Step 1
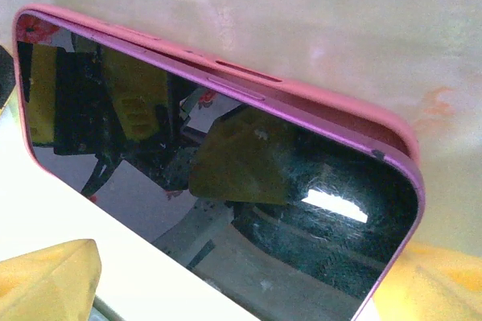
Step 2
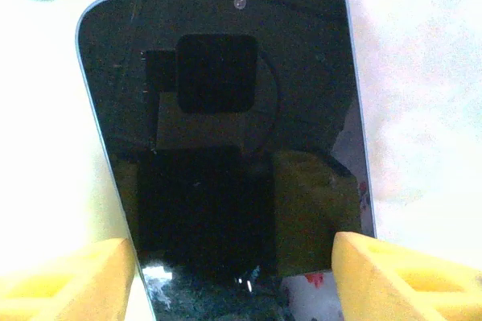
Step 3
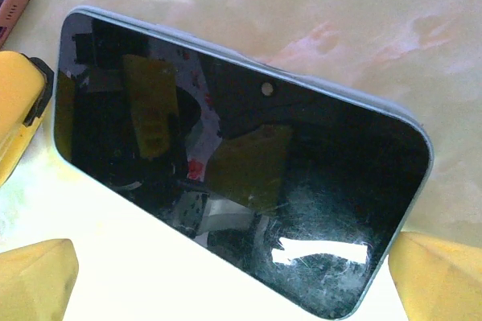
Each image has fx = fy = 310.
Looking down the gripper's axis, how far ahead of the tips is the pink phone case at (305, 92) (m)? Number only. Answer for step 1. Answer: 0.018
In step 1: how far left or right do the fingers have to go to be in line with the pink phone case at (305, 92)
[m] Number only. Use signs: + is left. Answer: -0.021
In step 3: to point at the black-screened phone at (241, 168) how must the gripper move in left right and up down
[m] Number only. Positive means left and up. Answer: (-0.004, 0.013)
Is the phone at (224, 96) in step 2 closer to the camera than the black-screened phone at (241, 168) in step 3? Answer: yes
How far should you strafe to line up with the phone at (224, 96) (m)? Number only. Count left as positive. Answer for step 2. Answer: 0.002
